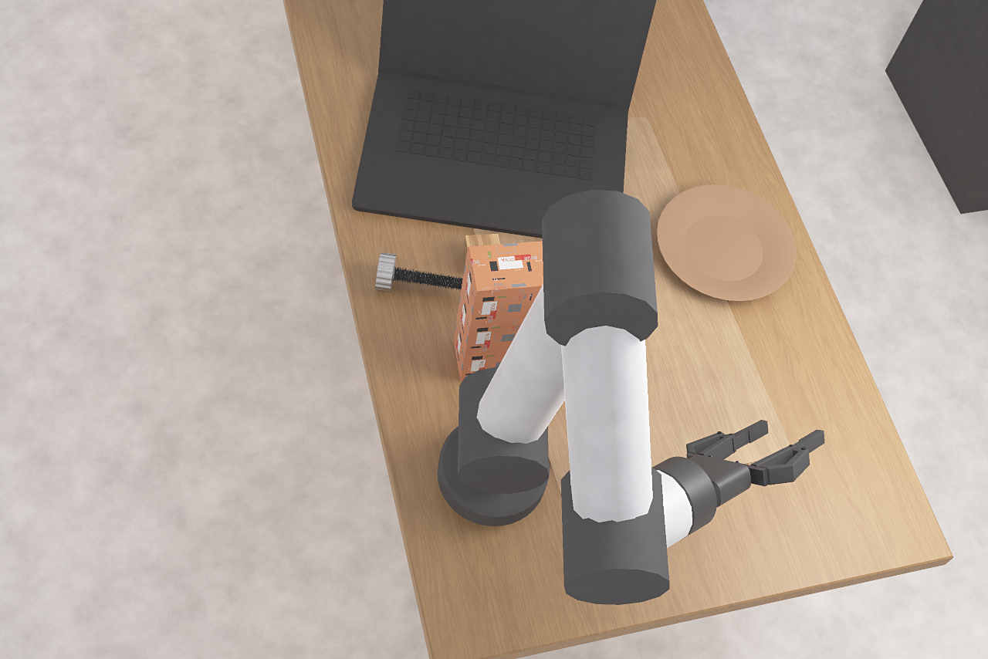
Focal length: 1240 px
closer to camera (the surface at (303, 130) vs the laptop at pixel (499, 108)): The laptop at pixel (499, 108)
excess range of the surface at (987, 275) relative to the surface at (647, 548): 1.3 m
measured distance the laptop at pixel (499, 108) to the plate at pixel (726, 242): 0.4 m
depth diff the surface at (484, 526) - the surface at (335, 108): -0.3 m
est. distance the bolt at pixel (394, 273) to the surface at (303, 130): 1.0 m
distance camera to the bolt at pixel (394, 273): 1.5 m
